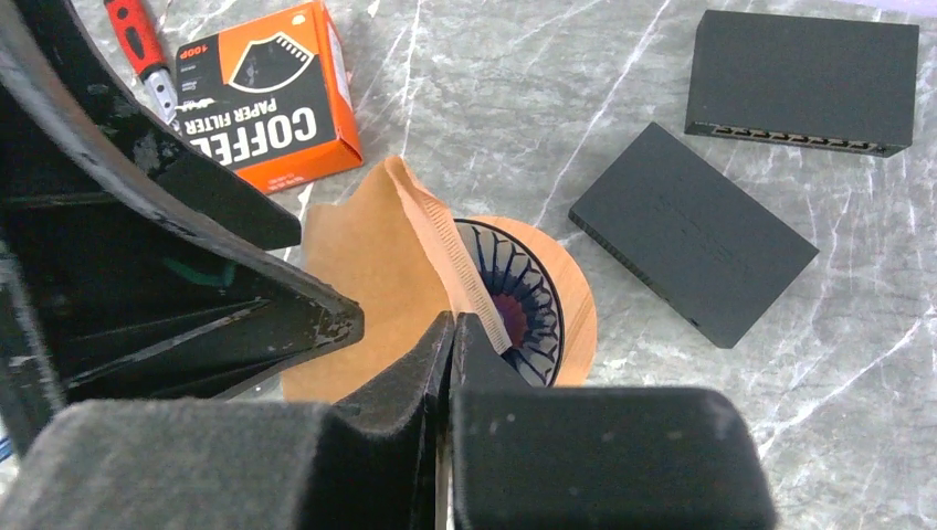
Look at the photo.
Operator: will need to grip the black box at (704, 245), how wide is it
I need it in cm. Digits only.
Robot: 10.3
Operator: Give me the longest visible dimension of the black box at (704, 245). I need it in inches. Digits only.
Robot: 6.2
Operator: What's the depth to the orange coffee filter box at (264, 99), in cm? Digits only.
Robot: 39.7
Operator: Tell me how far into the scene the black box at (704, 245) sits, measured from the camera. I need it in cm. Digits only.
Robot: 36.3
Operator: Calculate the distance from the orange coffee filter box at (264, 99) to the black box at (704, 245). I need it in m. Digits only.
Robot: 0.372
